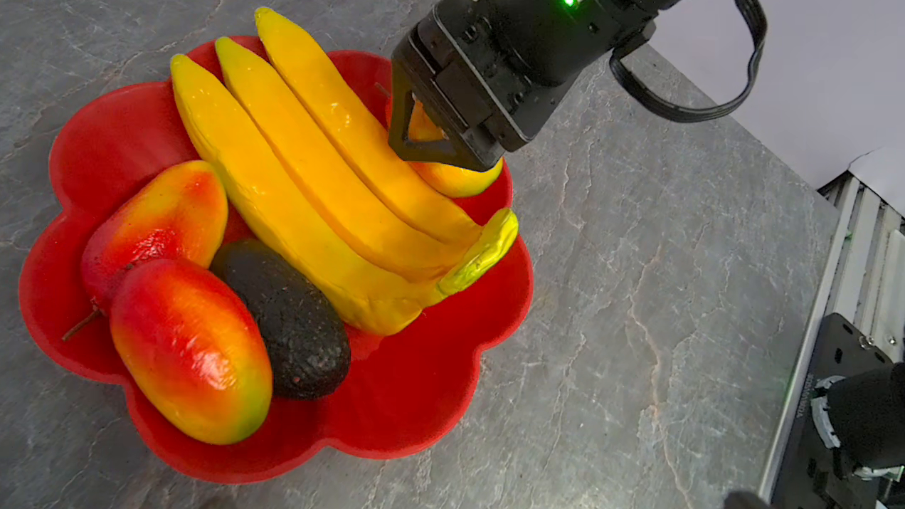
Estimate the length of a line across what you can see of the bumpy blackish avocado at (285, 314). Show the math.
Physical size ≈ 8.9 cm
Edges: (248, 239), (326, 394)
Apparent size = √((326 - 248)² + (394 - 239)²) = 174 px
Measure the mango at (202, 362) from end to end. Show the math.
Physical size ≈ 8.1 cm
Edges: (138, 267), (251, 433)
Apparent size = √((251 - 138)² + (433 - 267)²) = 201 px
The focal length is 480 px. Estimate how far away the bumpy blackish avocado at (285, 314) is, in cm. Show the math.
Distance from the camera = focal length × physical size / apparent size = 480 × 8.9 / 174 = 24.6 cm
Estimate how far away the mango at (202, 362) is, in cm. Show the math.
Distance from the camera = focal length × physical size / apparent size = 480 × 8.1 / 201 = 19.3 cm
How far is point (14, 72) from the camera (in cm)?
30.0
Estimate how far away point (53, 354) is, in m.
0.20
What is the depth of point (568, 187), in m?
0.41
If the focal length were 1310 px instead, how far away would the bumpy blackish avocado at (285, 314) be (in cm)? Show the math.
Distance from the camera = focal length × physical size / apparent size = 1310 × 8.9 / 174 = 67.0 cm
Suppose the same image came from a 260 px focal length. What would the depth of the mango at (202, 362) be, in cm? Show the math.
Distance from the camera = focal length × physical size / apparent size = 260 × 8.1 / 201 = 10.5 cm
